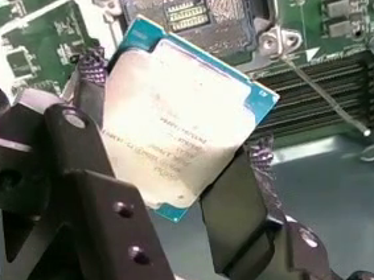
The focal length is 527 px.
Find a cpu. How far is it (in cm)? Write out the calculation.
Position in the image: (181, 122)
Endpoints: (105, 87), (230, 161)
Size in the image = √((230 - 105)² + (161 - 87)²) = 145 px
Physical size ≈ 4.2 cm
Distance = focal length × physical size / size in the image = 527 × 4.2 / 145 = 15.3 cm
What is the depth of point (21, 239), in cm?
10.7
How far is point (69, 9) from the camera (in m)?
0.256
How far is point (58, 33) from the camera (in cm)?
26.3
